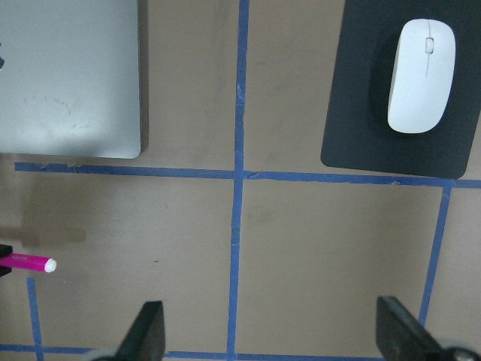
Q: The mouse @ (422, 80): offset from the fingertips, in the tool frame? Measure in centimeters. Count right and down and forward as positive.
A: 16.5, -13.5, 20.1
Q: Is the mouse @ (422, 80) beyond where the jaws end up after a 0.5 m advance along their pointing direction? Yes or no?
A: No.
